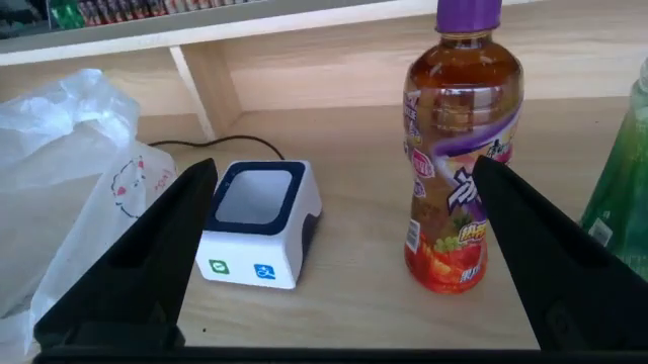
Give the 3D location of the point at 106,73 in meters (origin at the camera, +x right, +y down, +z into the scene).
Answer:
(-0.377, -0.191, 0.575)

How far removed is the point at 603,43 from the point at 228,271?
0.475 m

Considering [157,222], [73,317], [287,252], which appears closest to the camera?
[73,317]

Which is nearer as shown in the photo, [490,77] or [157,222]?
[157,222]

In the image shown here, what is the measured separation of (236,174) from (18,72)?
1.941 ft

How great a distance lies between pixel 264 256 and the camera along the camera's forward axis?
0.901ft

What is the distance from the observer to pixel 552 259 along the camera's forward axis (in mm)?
80

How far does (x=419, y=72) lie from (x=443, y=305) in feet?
0.591

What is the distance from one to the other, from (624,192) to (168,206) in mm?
259

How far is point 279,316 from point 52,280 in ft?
0.533

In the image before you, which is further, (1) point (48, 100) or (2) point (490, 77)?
(1) point (48, 100)

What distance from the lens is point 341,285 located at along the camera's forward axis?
289 mm

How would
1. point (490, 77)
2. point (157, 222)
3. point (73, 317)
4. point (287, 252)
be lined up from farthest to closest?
point (287, 252) > point (490, 77) > point (157, 222) > point (73, 317)

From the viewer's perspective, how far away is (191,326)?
0.920 feet

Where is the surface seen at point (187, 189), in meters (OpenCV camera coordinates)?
(-0.041, 0.003, 0.100)

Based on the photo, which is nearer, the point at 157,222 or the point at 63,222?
the point at 157,222

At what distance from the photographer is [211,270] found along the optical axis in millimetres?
305

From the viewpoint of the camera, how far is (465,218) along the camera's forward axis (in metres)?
0.216

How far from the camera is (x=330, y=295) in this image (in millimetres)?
283

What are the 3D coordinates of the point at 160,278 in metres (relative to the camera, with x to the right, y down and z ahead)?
(-0.039, 0.024, 0.079)

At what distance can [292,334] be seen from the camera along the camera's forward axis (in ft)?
0.857

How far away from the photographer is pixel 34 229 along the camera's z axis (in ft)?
1.173

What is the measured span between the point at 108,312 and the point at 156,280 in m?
0.014
